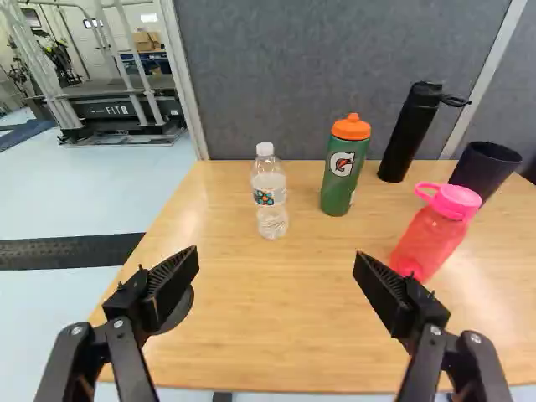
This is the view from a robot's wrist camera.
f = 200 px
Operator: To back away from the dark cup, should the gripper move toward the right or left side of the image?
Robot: left
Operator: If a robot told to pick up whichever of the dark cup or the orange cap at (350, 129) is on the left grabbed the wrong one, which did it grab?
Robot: the dark cup
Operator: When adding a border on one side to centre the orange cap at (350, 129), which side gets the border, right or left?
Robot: right
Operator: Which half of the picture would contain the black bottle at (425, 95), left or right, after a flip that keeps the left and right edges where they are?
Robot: right
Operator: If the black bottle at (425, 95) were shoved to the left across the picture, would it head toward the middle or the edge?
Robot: the middle
